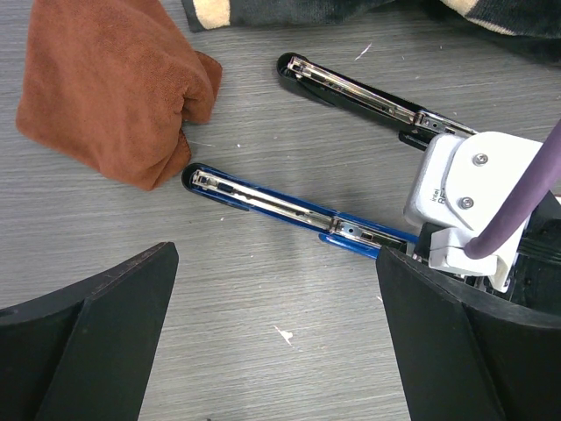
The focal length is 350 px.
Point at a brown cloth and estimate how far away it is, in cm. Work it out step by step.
Position in the image: (114, 76)
Endpoints: (26, 57), (211, 112)
Apparent span = √((211 - 26)² + (112 - 57)²) = 193 px
Physical span ≈ 14.7 cm
Distance from the camera = focal length × physical span / apparent span = 350 × 14.7 / 193 = 26.7 cm
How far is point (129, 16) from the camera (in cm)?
25.6
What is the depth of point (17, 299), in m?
0.31
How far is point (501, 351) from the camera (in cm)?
6.7
